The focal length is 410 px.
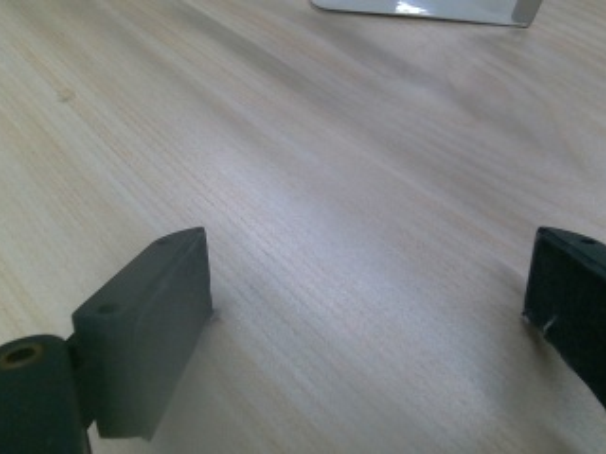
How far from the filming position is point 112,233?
0.390ft

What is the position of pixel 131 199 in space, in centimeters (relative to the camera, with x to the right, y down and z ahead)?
(-5.0, -0.8, 12.4)

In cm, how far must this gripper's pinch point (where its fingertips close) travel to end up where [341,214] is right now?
1.2

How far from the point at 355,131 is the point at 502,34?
74 mm

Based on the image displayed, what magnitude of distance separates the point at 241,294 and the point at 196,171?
0.043 meters

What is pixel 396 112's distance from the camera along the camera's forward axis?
0.439 feet

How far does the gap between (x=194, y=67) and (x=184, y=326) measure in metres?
0.106

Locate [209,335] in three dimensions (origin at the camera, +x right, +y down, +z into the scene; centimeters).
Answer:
(-2.3, 2.7, 10.3)

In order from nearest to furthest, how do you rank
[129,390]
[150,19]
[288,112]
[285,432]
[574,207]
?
1. [129,390]
2. [285,432]
3. [574,207]
4. [288,112]
5. [150,19]

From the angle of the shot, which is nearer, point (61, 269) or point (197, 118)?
point (61, 269)

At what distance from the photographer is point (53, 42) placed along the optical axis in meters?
0.161

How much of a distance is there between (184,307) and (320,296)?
0.124 ft

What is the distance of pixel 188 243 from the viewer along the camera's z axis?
8.3cm

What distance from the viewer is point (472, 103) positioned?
133 mm

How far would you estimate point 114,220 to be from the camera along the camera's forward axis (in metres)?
0.121

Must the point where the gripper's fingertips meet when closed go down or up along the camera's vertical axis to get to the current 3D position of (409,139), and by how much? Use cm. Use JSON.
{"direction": "up", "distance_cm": 3.4}

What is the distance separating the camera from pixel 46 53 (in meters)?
0.159

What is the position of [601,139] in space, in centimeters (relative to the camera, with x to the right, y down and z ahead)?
(9.4, -2.8, 12.3)

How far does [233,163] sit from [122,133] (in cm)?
4.0

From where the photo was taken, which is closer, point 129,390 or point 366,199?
point 129,390

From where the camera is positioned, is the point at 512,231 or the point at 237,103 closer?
the point at 512,231

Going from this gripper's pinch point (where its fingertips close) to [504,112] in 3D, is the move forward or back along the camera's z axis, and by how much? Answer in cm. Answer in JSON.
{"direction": "forward", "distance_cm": 1.9}

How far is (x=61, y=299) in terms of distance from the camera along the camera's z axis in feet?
0.362

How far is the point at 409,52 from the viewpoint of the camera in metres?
0.147

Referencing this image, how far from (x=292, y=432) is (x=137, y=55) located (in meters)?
0.139

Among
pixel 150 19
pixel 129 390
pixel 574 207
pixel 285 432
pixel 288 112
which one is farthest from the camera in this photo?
pixel 150 19

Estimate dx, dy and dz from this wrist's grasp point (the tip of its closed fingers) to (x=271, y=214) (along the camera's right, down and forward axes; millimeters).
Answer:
(-25, -10, 7)
